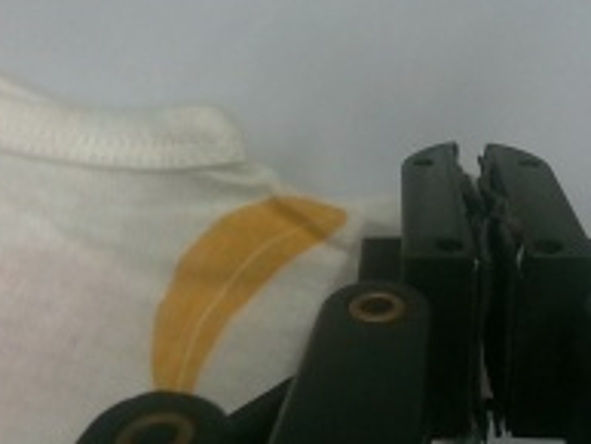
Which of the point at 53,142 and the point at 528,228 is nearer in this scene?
the point at 528,228

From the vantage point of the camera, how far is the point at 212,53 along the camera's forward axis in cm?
14.1

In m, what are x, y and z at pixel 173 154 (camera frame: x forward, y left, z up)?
(0.112, 0.019, 0.011)

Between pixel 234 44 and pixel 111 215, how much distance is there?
0.05 m

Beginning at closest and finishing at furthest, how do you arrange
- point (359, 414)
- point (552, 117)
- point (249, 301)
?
1. point (359, 414)
2. point (249, 301)
3. point (552, 117)

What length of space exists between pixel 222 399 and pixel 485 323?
3.9 cm

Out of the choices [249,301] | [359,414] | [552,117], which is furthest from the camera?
[552,117]

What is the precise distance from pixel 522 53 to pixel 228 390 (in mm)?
86

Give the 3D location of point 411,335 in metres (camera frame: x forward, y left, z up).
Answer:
(0.067, -0.012, -0.011)

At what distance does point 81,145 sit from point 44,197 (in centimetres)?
1.0

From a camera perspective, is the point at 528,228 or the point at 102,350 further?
the point at 102,350

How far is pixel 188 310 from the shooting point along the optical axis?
0.336 ft

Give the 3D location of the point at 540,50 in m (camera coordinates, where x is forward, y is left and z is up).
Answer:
(0.129, -0.050, 0.035)

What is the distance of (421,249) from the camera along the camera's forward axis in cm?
7.7

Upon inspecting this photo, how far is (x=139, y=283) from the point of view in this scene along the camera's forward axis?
0.10 m

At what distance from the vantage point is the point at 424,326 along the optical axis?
0.07 meters

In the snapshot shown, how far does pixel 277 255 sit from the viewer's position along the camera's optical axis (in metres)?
0.10

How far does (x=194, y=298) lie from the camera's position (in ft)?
0.34

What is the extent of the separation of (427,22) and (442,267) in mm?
78

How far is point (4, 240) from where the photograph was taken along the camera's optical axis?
0.362 ft

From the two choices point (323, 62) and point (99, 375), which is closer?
point (99, 375)

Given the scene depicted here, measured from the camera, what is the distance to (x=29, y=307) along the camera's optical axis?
106 mm

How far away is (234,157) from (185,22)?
0.133 ft
